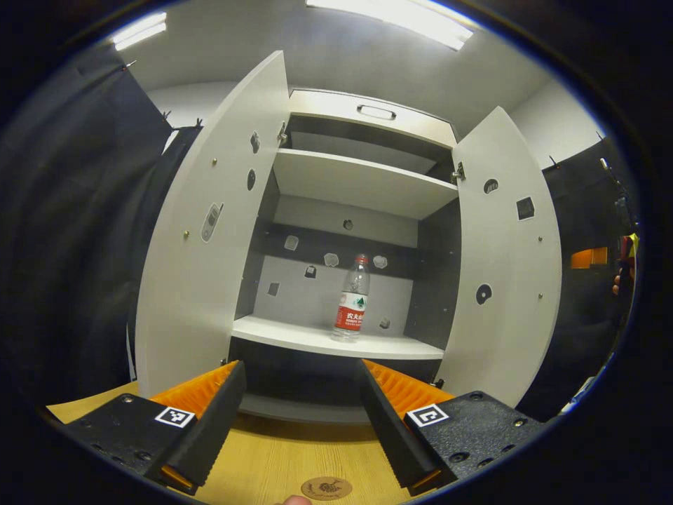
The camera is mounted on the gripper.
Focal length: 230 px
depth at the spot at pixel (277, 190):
25.7in
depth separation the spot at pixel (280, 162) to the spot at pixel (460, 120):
34.1in
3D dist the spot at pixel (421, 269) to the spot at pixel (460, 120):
66.7in
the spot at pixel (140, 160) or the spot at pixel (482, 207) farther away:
the spot at pixel (140, 160)
